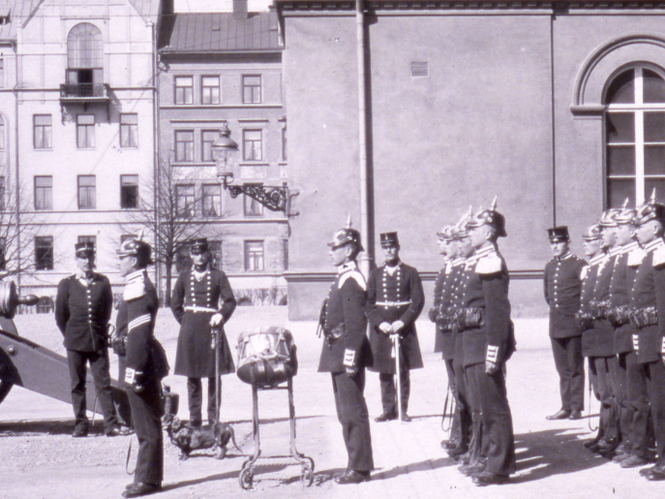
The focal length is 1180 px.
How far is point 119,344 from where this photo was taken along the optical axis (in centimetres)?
1086

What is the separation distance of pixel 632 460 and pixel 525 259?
11026mm

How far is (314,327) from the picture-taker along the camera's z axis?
19777 millimetres

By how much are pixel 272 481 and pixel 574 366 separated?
4.11m

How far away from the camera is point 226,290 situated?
11476mm

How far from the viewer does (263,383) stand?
8943 mm

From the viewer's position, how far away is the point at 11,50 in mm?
58736

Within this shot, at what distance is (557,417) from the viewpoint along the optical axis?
1189 centimetres

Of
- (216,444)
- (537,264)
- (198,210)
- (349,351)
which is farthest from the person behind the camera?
(198,210)

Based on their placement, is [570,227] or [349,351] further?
[570,227]

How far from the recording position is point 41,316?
145 feet

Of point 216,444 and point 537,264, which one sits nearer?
point 216,444

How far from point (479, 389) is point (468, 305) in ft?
2.01

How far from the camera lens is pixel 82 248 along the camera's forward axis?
12079 millimetres

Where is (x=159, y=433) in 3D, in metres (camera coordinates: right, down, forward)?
(-1.25, 1.33, 8.72)

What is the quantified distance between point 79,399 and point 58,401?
406 cm

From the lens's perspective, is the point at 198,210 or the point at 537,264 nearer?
the point at 537,264

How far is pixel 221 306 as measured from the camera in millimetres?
11411

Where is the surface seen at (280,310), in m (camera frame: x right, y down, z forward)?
(-2.01, 2.36, 46.11)

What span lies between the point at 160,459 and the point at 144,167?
169 feet

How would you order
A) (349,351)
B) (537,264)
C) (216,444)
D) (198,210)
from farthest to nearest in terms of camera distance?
(198,210)
(537,264)
(216,444)
(349,351)

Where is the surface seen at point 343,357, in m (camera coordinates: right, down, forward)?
(0.08, 0.78, 8.68)

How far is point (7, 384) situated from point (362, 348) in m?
4.98
